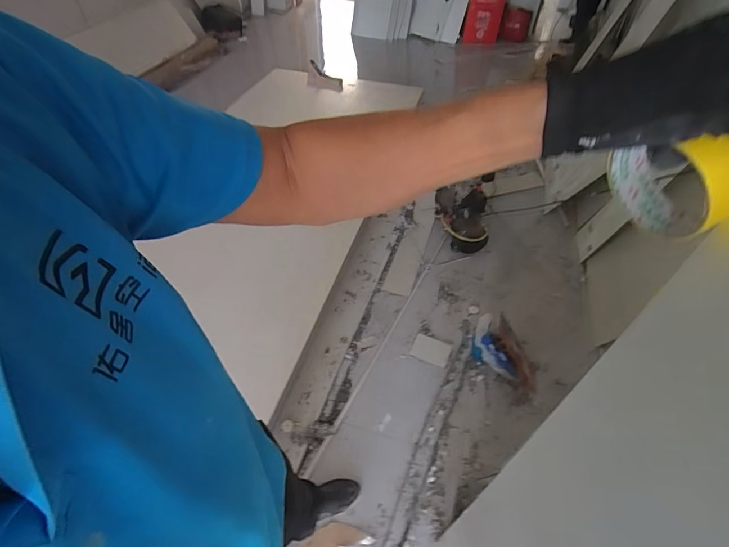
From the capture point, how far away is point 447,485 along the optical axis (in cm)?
128.4

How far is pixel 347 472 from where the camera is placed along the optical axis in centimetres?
131.4

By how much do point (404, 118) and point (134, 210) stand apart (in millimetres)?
191

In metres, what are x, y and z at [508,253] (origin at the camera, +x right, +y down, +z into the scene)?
(0.787, -0.109, 2.151)

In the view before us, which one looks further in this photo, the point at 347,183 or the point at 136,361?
the point at 347,183

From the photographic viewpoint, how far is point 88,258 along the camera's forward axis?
196 millimetres

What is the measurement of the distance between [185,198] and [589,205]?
2.089 metres

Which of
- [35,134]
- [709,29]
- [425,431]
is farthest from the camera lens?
[425,431]

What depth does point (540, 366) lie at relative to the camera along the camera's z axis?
1.587 m

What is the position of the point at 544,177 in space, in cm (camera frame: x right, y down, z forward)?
(111.5, -59.3, 243.0)

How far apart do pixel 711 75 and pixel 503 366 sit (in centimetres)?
138.0

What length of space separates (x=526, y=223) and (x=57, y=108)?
225.7 centimetres

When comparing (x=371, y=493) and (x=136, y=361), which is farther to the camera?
(x=371, y=493)

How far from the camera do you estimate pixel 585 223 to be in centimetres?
198.0

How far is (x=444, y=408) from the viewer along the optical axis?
1.471 meters

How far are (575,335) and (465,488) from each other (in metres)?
0.775

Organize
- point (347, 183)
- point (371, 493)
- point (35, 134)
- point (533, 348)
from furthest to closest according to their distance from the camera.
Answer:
point (533, 348) > point (371, 493) > point (347, 183) > point (35, 134)

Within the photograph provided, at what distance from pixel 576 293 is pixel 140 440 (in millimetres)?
1939

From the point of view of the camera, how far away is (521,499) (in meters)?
1.124

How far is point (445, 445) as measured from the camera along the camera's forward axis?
4.503 feet

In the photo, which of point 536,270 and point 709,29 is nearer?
point 709,29

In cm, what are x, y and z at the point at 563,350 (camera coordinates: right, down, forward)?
(80.5, 31.3, 159.0)

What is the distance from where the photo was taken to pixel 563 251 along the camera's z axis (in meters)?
2.048
